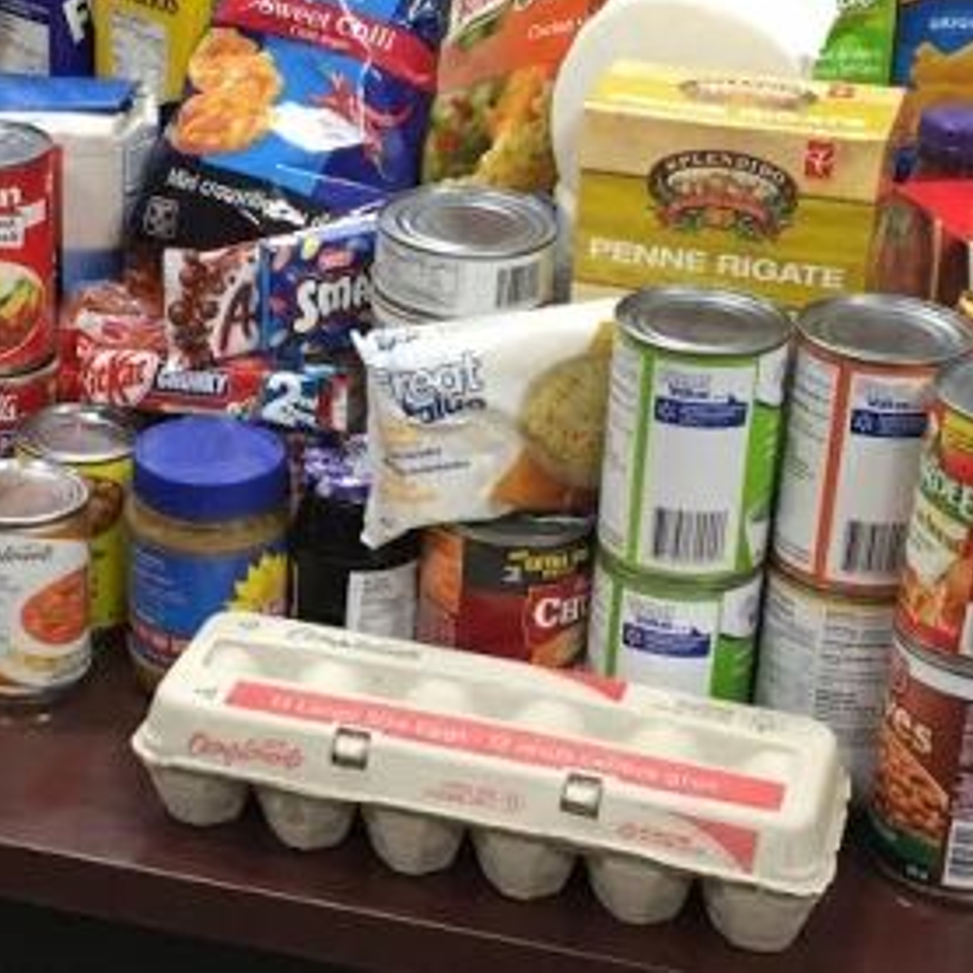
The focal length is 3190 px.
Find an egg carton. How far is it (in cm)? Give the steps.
Position in the image: (502, 775)
Opposite edges: (152, 705), (838, 838)
Size in pixels = √((838 - 152)² + (838 - 705)²) = 699 px
Actual size ≈ 28.5 cm
Distance = focal length · actual size / size in pixels = 3190 · 28.5 / 699 = 130.1 cm
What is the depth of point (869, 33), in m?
1.605
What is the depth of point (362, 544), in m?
1.398
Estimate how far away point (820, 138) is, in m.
1.373
